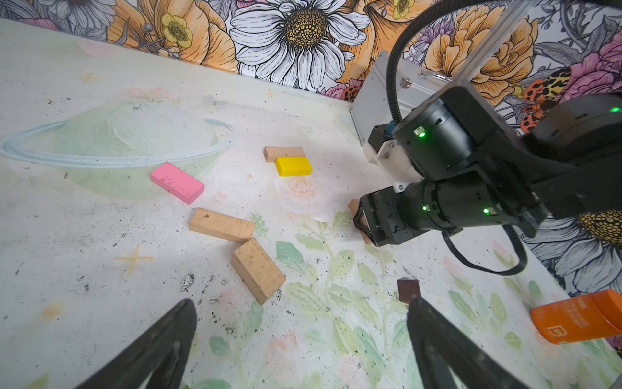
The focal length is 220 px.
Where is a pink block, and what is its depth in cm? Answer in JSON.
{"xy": [169, 177], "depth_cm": 28.7}
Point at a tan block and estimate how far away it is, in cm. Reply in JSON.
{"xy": [260, 273], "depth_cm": 23.8}
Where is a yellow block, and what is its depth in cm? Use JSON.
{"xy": [290, 165], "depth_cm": 38.3}
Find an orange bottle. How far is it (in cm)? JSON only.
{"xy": [556, 319], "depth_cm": 35.7}
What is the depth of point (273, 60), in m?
0.57
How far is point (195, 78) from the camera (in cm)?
46.5
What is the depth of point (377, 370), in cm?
24.8
